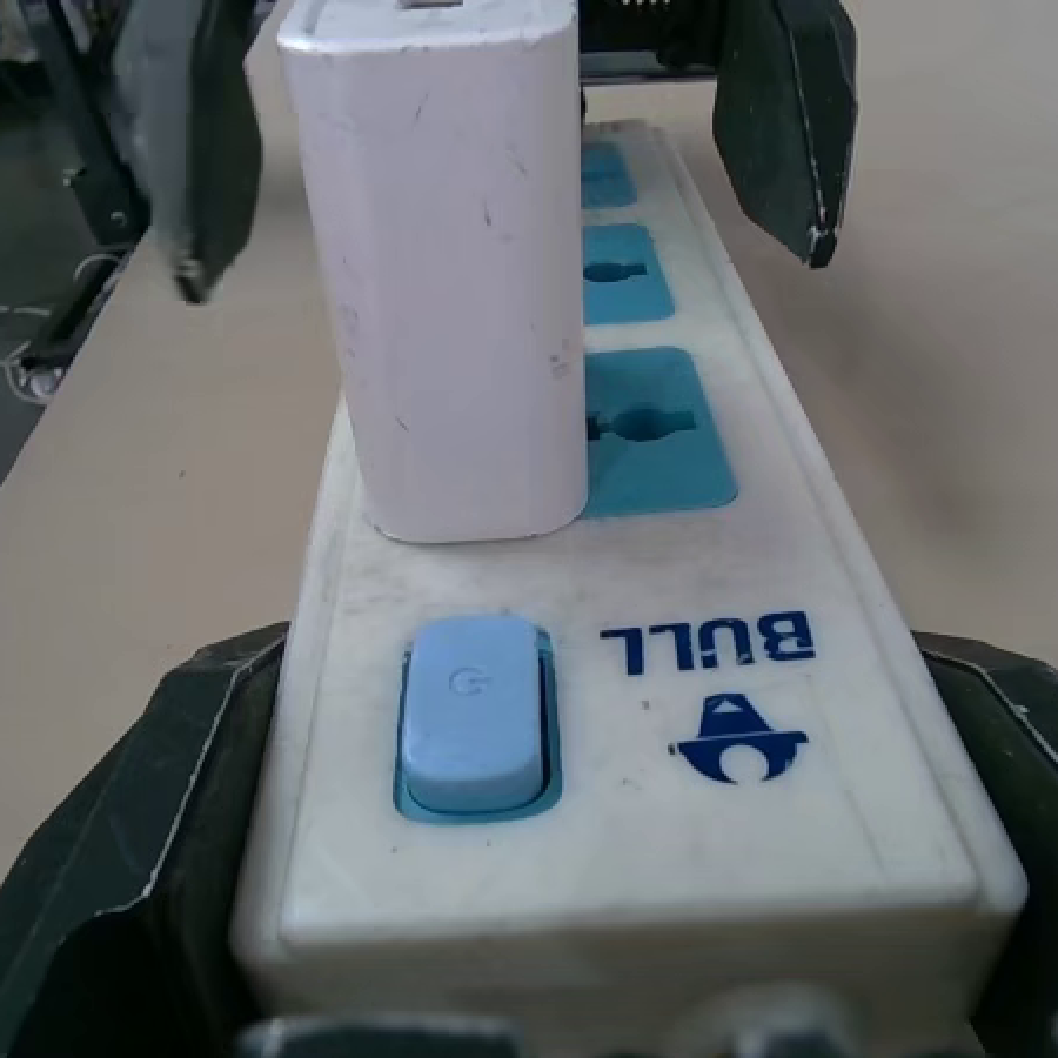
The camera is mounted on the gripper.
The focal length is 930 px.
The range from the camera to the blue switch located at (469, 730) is 2.8 inches.
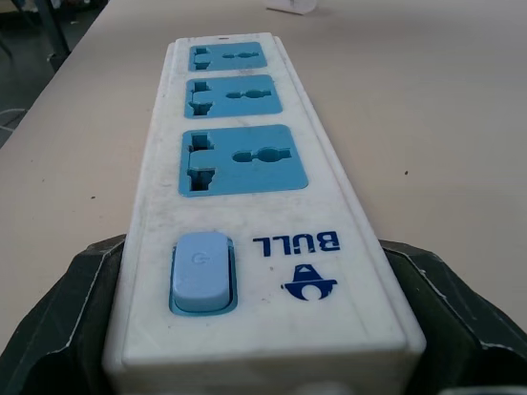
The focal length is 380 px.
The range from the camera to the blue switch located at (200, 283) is 2.7 inches.
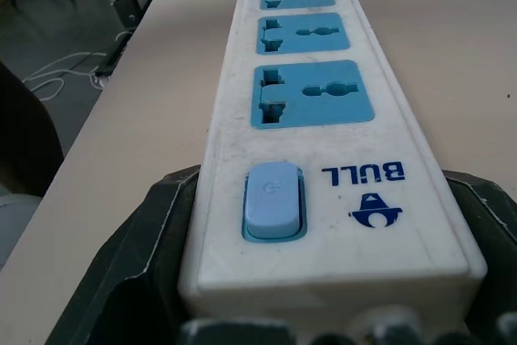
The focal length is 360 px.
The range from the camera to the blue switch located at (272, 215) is 2.7 inches.
